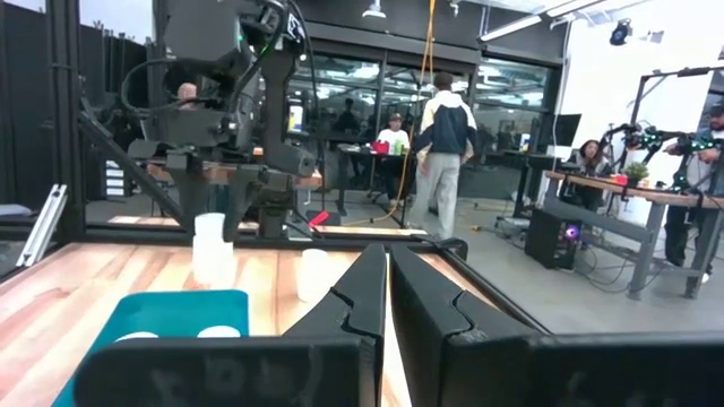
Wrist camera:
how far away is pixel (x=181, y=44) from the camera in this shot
12.5 inches

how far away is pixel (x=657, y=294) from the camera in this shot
106.6 inches

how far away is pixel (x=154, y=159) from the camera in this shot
15.1 inches

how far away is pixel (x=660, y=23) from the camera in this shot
153.8 inches

